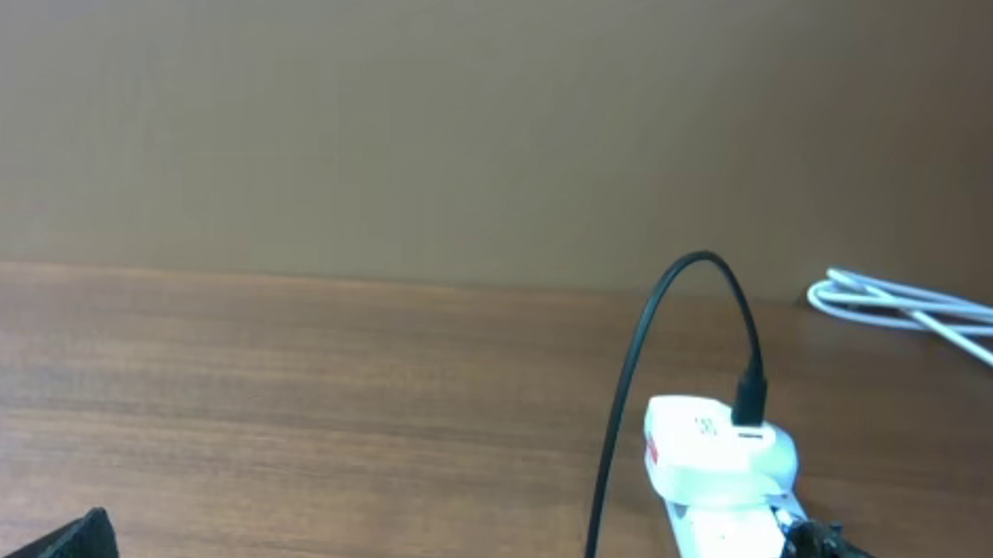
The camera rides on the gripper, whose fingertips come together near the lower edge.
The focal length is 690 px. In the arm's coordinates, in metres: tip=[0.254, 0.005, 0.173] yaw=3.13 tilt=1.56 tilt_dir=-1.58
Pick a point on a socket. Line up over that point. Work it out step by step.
Socket: at (734, 516)
Where the gripper would land: below the image
Error right in the image ~ 0.148 m
Error up in the image ~ 0.191 m
Image right, in the arm's axes = (cos(yaw), sin(yaw)) = (cos(3.13), sin(3.13)) = (-1.000, 0.012)
Image up, in the arm's axes = (-sin(yaw), cos(yaw)) = (-0.012, -1.000)
Move = error right * image right + error up * image up = 0.148 * (-1.000, 0.012) + 0.191 * (-0.012, -1.000) = (-0.150, -0.189) m
Target = tip + move = (0.254, 0.005) + (-0.150, -0.189) = (0.104, -0.184) m
Length of the move = sqrt((-0.150)**2 + (-0.189)**2) = 0.241 m
Lined up before moving (within 0.02 m)? 0.241 >= 0.02, so no
